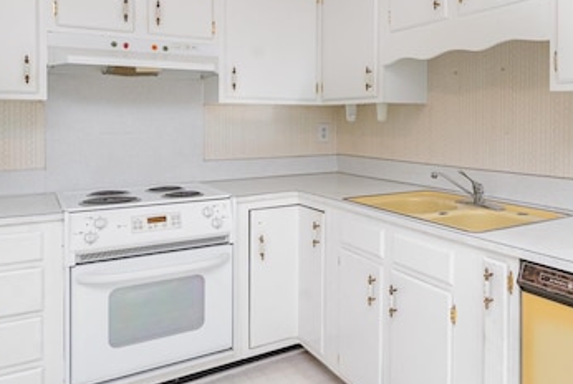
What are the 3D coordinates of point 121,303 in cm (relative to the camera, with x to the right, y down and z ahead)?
(-73, 50, 255)

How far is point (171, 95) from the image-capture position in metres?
3.17

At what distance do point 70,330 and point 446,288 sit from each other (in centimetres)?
166

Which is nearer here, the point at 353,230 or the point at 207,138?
the point at 353,230

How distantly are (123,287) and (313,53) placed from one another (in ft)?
5.71

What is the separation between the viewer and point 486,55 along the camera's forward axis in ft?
7.56

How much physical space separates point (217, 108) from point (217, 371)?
1533 mm

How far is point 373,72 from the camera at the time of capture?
2.71 m

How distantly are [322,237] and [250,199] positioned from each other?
17.1 inches

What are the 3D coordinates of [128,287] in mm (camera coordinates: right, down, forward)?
(-698, 425, 2549)

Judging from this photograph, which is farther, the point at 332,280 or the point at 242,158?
the point at 242,158

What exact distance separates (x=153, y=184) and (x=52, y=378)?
3.66ft

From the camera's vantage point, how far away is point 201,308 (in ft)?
8.87

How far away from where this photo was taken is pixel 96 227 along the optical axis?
2446mm

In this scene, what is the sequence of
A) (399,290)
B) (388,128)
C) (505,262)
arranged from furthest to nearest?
1. (388,128)
2. (399,290)
3. (505,262)

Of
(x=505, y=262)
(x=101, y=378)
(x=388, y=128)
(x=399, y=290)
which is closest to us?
(x=505, y=262)

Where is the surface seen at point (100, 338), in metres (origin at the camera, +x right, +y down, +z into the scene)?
(-0.80, 0.64, 2.52)

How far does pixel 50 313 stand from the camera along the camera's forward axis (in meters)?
2.45

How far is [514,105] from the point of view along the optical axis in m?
2.17

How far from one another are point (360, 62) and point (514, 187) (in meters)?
1.14

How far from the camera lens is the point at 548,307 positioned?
1.37 metres

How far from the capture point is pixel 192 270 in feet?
8.68

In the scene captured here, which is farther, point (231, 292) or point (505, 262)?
point (231, 292)
